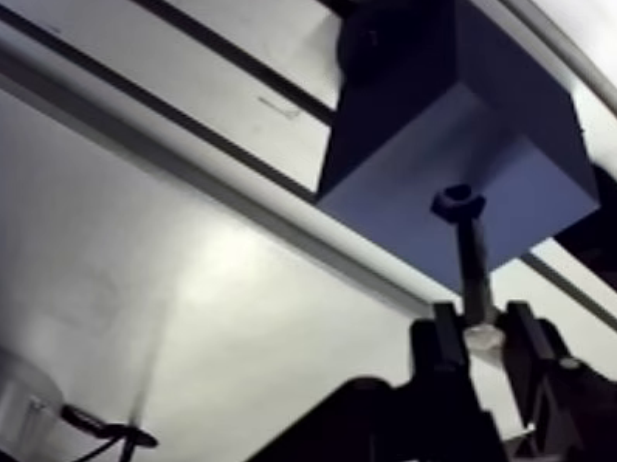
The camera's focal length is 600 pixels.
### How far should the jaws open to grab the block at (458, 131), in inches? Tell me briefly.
The real-world width of the block at (458, 131) is close to 4.4 inches.

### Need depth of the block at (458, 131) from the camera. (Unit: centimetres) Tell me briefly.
From the lens, the block at (458, 131) is about 18.5 centimetres away.

